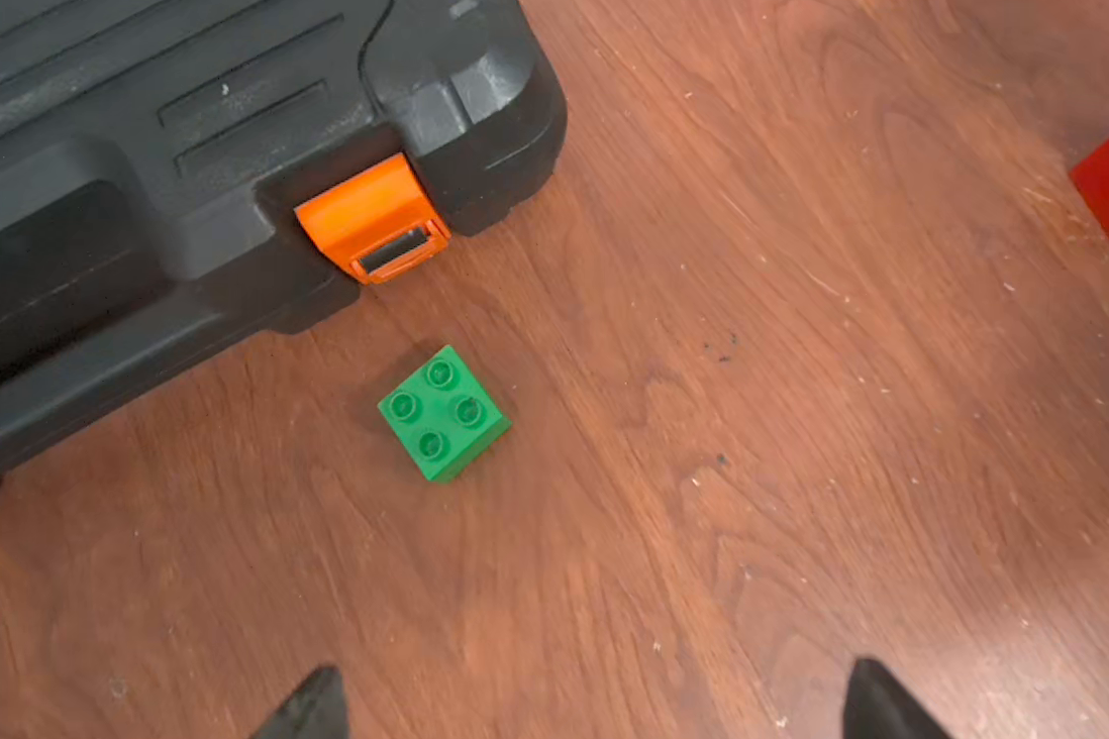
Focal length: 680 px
The estimated width of the square dark-green brick is 32 millimetres.
The range from the camera to the square dark-green brick is 237 millimetres.
